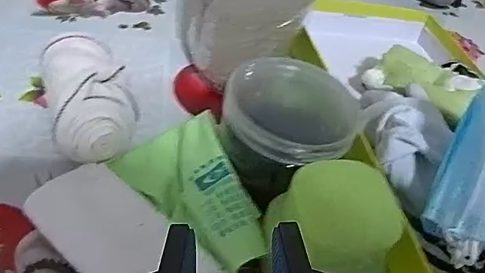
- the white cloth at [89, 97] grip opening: 4.5 centimetres.
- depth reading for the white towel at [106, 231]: 20.5 centimetres.
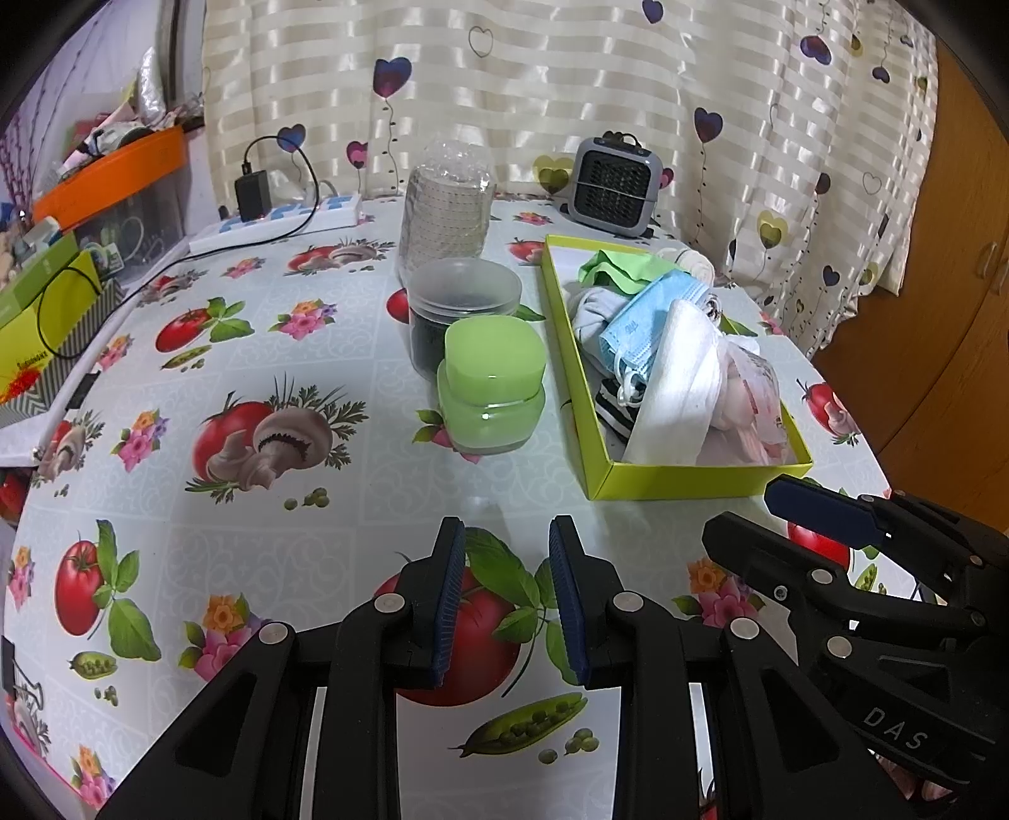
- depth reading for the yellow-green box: 18.6 centimetres.
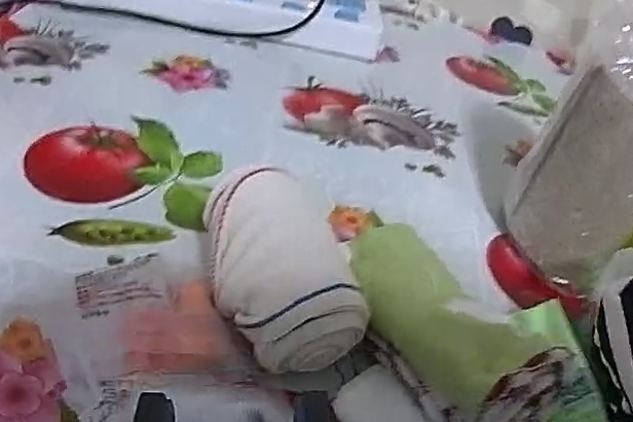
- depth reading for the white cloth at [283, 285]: 21.5 centimetres.
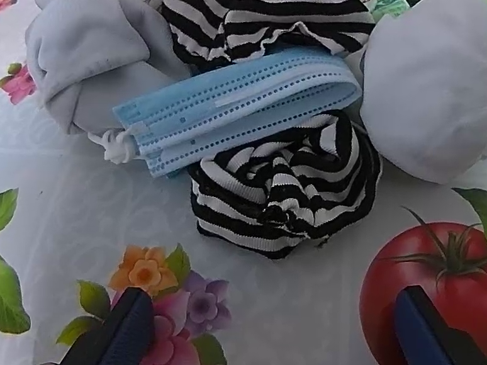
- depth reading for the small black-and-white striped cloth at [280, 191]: 11.9 centimetres.
